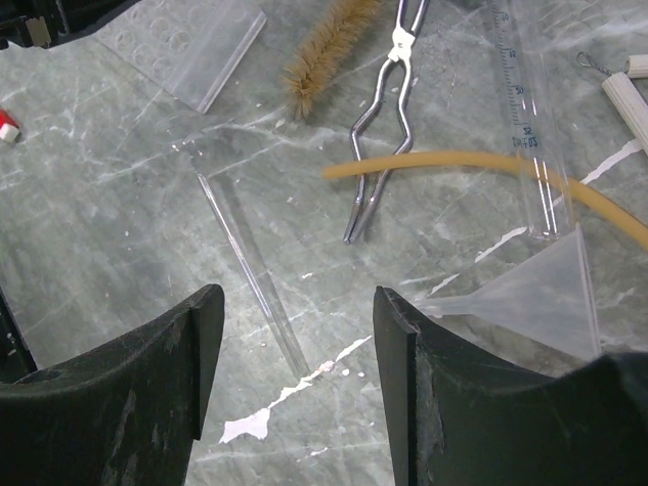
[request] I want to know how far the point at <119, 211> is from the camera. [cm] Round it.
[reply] Around 31 centimeters
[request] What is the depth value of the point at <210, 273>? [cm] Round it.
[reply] Around 28 centimeters
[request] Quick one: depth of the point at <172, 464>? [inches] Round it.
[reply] Around 4 inches
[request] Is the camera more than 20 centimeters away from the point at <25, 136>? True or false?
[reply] True
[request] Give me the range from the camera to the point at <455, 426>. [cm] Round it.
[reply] Around 7 centimeters
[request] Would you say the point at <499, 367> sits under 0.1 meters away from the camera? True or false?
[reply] True
